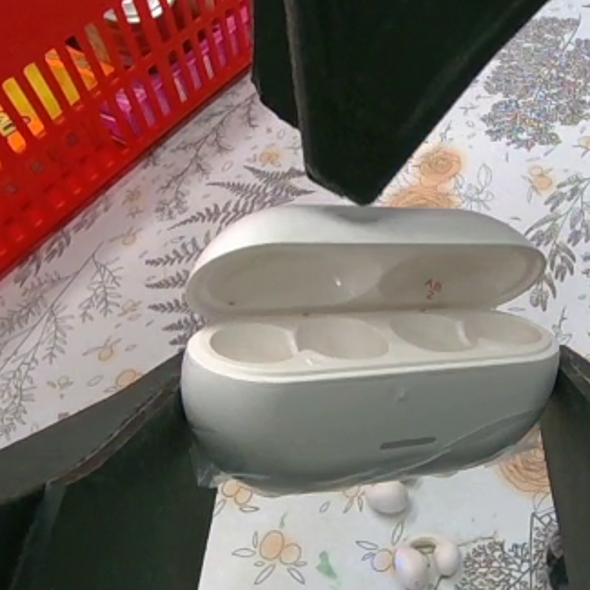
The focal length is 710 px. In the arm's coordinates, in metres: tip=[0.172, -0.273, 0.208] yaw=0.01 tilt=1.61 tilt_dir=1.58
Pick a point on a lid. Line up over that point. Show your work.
Lid: pixel (300, 256)
Going straight down, the gripper lands at: (385, 357)
Gap right in the picture ≈ -0.008 m
Gap up in the picture ≈ -0.008 m (as if seen from straight overhead; perspective puts the point's pixel above the landing spot)
Picture right, in the arm's axes = (cos(yaw), sin(yaw)) = (cos(0.01), sin(0.01)) = (1.000, 0.010)
Picture up, in the arm's axes = (-sin(yaw), cos(yaw)) = (-0.010, 1.000)
Move = gap right × picture right + gap up × picture up = -0.008 × (1.000, 0.010) + (-0.008) × (-0.010, 1.000) = (-0.008, -0.008) m
Goal = tip + move = (0.172, -0.273) + (-0.008, -0.008) = (0.164, -0.281) m
Distance to move = √((-0.008)² + (-0.008)²) = 0.011 m
Lined up already (within 0.02 m)? 0.011 < 0.02, so yes
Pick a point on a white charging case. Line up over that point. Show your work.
White charging case: pixel (353, 360)
Going straight down, the gripper lands at: (385, 357)
Gap right in the picture ≈ 0.000 m
Gap up in the picture ≈ -0.024 m
Picture right, in the arm's axes = (cos(yaw), sin(yaw)) = (cos(0.01), sin(0.01)) = (1.000, 0.010)
Picture up, in the arm's axes = (-sin(yaw), cos(yaw)) = (-0.010, 1.000)
Move = gap right × picture right + gap up × picture up = 0.000 × (1.000, 0.010) + (-0.024) × (-0.010, 1.000) = (0.000, -0.024) m
Goal = tip + move = (0.172, -0.273) + (0.000, -0.024) = (0.172, -0.297) m
Distance to move = √(0.000² + (-0.024)²) = 0.024 m
Lined up already (within 0.02 m)? 0.024 ≥ 0.02, so no
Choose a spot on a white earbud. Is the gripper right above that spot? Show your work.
White earbud: pixel (429, 550)
Going straight down, the gripper lands at: (385, 357)
Gap right in the picture ≈ -0.006 m (as if seen from straight overhead; perspective puts the point's pixel right of the landing spot)
Gap up in the picture ≈ 0.030 m (as if seen from straight overhead; perspective puts the point's pixel below the landing spot)
Picture right, in the arm's axes = (cos(yaw), sin(yaw)) = (cos(0.01), sin(0.01)) = (1.000, 0.010)
Picture up, in the arm's axes = (-sin(yaw), cos(yaw)) = (-0.010, 1.000)
Move = gap right × picture right + gap up × picture up = -0.006 × (1.000, 0.010) + 0.030 × (-0.010, 1.000) = (-0.006, 0.030) m
Goal = tip + move = (0.172, -0.273) + (-0.006, 0.030) = (0.166, -0.243) m
Distance to move = √((-0.006)² + 0.030²) = 0.031 m
Lined up (within 0.02 m)? 0.031 ≥ 0.02, so no
